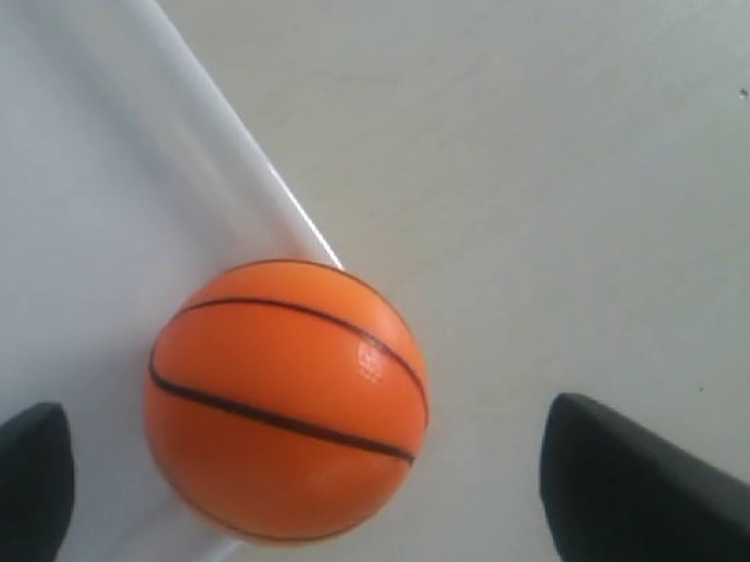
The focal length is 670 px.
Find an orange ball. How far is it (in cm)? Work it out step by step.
Pixel: (286, 386)
Edges: (186, 302), (385, 501)
Apparent size = √((385 − 186)² + (501 − 302)²) = 281 px
Real size ≈ 5.4 cm
Depth = focal length × real size ÷ apparent size = 670 × 5.4 ÷ 281 = 12.9 cm
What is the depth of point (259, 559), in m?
0.177
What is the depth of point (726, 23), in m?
0.202
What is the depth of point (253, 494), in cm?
12.1
